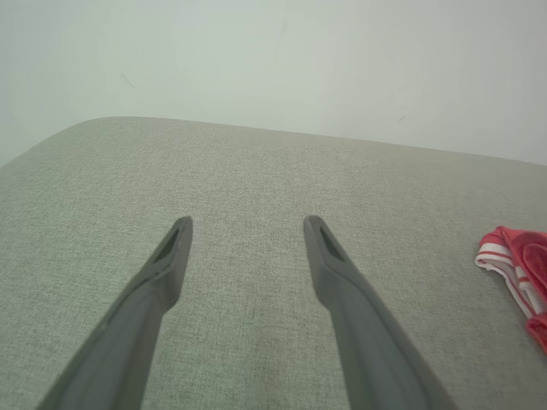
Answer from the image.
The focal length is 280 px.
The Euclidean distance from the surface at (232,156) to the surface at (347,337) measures 29.0 cm.
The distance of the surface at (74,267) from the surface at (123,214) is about 6.1 cm.
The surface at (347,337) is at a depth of 7.1 cm.
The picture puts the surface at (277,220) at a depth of 24.5 cm.
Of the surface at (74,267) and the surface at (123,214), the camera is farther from the surface at (123,214).
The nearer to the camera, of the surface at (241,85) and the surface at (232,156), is the surface at (232,156).
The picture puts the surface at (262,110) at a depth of 60.1 cm.
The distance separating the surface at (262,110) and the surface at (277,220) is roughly 41.8 cm.
